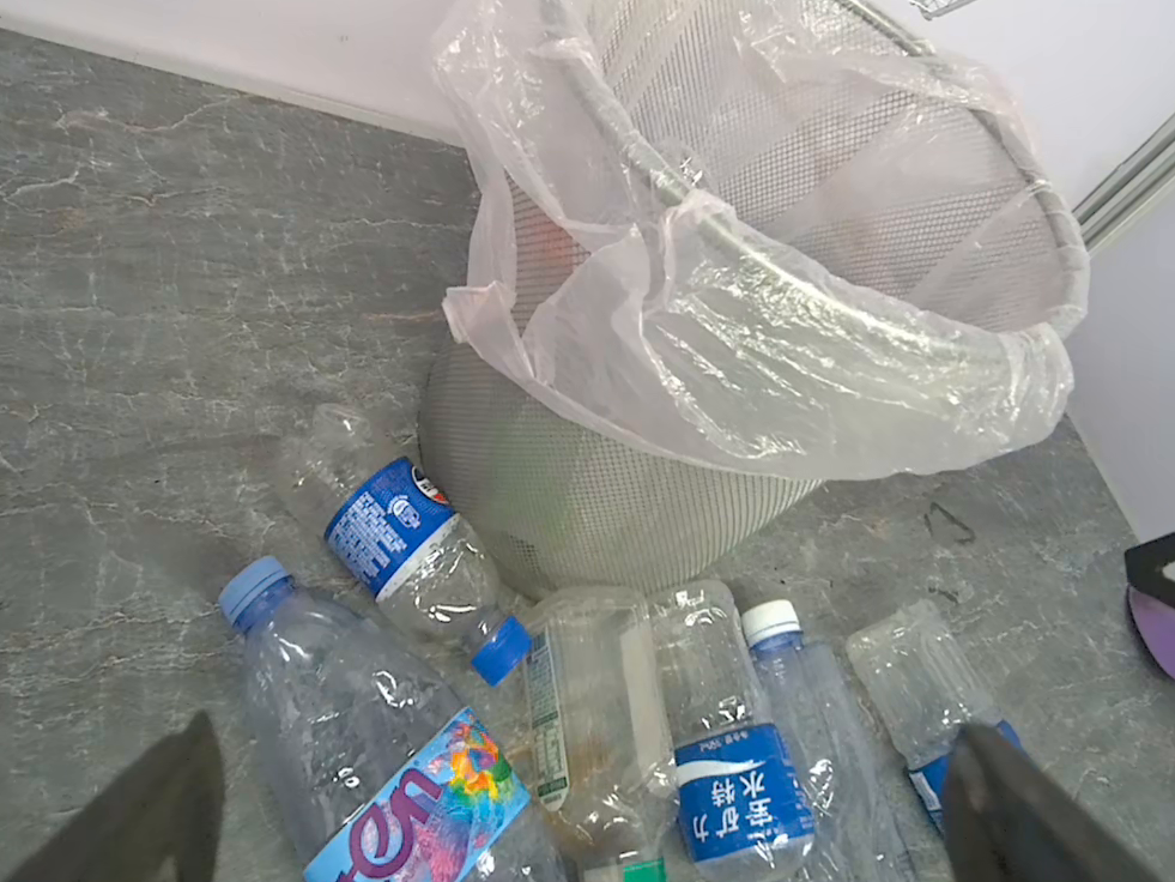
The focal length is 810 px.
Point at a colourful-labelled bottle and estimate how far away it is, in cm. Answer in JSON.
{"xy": [415, 820], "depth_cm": 33.3}
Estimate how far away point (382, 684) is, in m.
0.37
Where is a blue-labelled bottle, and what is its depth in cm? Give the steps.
Pixel: (750, 825)
Endpoints: (677, 799), (789, 757)
Size in pixels = sqrt((789 - 677)^2 + (799 - 757)^2) = 120 px
True size ≈ 5.8 cm
Distance from the camera = focal length * true size / size in pixels = 810 * 5.8 / 120 = 39.1 cm
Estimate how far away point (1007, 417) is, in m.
0.27
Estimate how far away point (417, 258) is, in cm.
59.5
